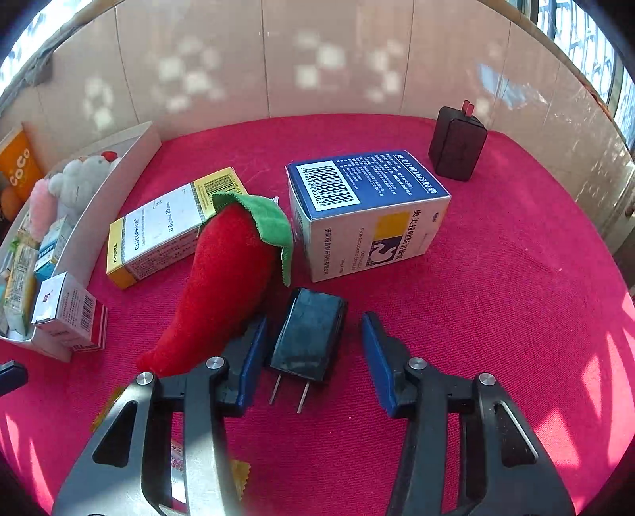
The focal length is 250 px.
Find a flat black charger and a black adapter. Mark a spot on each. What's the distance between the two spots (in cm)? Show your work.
Flat black charger: at (307, 333), depth: about 10.7 cm
Black adapter: at (456, 145), depth: about 18.0 cm
Difference in the image plane: about 19.3 cm
Depth difference = 18.0 - 10.7 = 7.3 cm
Straight-line distance = sqrt(difference in the image plane^2 + depth difference^2) = sqrt(19.3^2 + 7.3^2) = 20.6 cm
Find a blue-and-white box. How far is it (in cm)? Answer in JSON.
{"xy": [365, 210], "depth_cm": 10.6}
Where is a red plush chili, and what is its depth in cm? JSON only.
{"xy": [226, 285], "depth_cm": 10.1}
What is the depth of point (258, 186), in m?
0.199
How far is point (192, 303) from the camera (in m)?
0.098
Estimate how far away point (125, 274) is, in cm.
13.0
